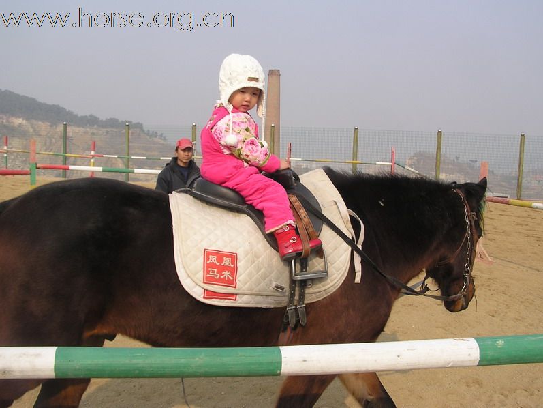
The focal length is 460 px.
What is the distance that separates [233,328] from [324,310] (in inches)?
18.4

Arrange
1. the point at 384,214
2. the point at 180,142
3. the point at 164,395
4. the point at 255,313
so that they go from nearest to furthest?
1. the point at 255,313
2. the point at 384,214
3. the point at 164,395
4. the point at 180,142

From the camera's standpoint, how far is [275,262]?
2238 mm

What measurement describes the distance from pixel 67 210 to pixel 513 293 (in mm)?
5710

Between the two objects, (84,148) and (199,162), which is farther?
(84,148)

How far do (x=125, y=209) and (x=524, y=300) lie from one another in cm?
535

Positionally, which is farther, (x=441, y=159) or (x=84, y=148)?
(x=84, y=148)

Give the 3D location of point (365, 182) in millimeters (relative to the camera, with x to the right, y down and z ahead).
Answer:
(567, -130, 2785)

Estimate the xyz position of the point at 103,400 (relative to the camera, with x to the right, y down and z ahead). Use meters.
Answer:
(-1.23, 1.44, 3.39)

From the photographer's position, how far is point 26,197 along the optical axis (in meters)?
2.09

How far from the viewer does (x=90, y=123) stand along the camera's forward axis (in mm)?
42857

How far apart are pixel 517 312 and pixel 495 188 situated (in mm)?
7902

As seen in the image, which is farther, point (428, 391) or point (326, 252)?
point (428, 391)

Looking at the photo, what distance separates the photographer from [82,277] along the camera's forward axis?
1.95 meters

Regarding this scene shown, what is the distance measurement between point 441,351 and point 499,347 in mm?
172

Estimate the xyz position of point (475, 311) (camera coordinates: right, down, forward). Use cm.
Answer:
(235, 124, 532)

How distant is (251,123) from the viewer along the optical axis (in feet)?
8.01

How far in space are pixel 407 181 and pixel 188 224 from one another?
4.70 feet

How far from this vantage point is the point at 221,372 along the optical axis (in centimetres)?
121

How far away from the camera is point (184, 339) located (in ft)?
7.07

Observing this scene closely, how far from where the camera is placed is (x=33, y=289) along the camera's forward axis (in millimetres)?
1887

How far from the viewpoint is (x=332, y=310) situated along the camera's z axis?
2.32m

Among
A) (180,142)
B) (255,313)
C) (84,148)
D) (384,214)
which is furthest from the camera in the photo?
(84,148)
